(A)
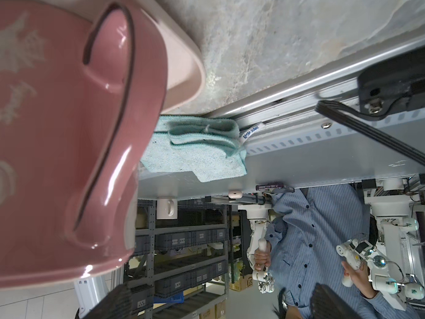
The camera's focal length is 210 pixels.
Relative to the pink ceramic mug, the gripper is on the right.
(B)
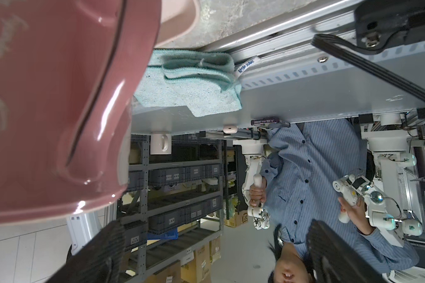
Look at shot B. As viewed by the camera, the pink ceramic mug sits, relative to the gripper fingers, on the left.
